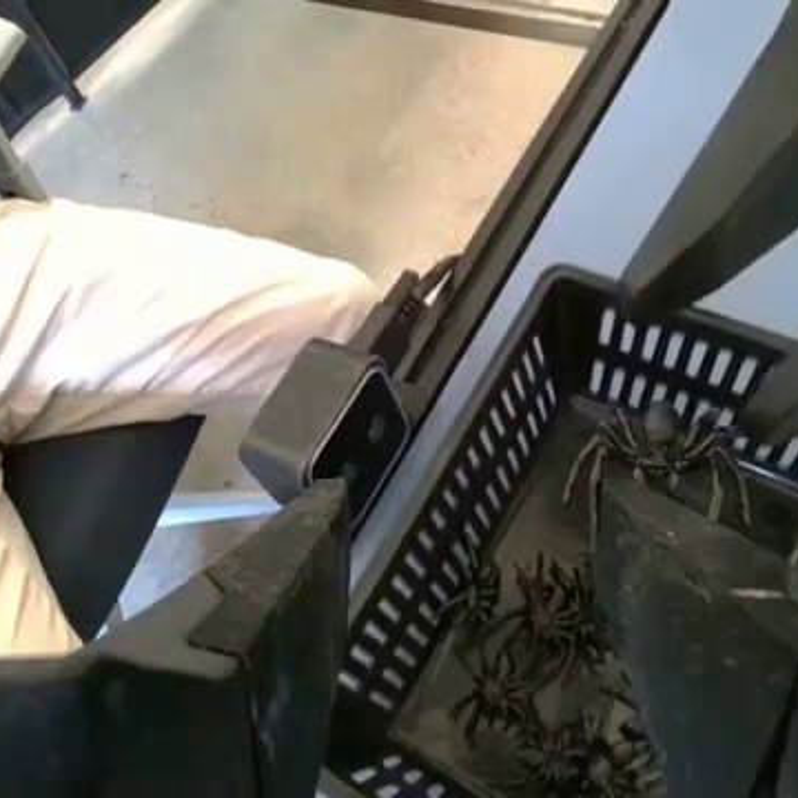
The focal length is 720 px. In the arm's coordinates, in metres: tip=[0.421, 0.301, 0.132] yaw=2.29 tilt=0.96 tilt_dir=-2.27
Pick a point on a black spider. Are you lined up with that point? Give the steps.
Black spider: at (659, 451)
Where the gripper would land if it went straight down: (520, 683)
Error right in the image: about 0.050 m
Error up in the image: about 0.068 m
Image right, in the arm's axes = (cos(yaw), sin(yaw)) = (cos(2.29), sin(2.29)) = (-0.659, 0.752)
Image up, in the arm's axes = (-sin(yaw), cos(yaw)) = (-0.752, -0.659)
Move = error right * image right + error up * image up = 0.050 * (-0.659, 0.752) + 0.068 * (-0.752, -0.659) = (-0.084, -0.007) m
Goal = tip + move = (0.421, 0.301) + (-0.084, -0.007) = (0.337, 0.294) m
Length of the move = sqrt((-0.084)^2 + (-0.007)^2) = 0.084 m
Lined up (within 0.02 m)? 0.084 >= 0.02, so no
